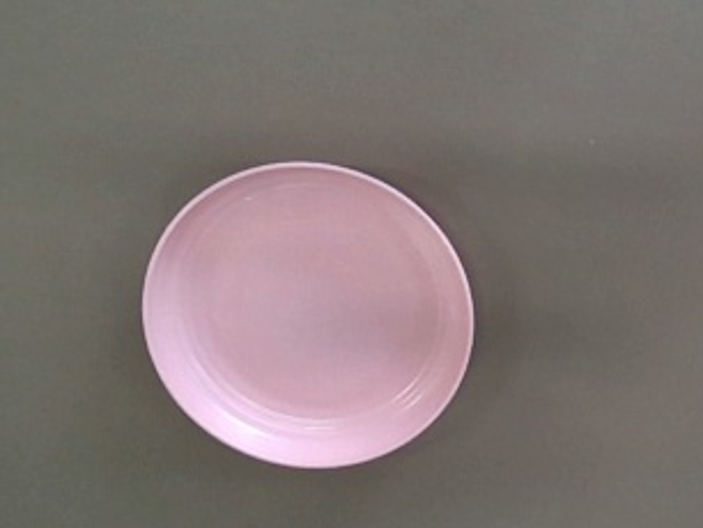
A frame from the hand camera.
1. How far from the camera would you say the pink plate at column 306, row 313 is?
around 57.1 centimetres
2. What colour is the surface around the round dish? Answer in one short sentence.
The surface is a dull greyish colour.
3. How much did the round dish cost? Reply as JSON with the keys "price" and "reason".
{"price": null, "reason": "The photo can't show what the dish cost."}
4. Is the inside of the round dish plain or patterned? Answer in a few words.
Plain, with no printed pattern
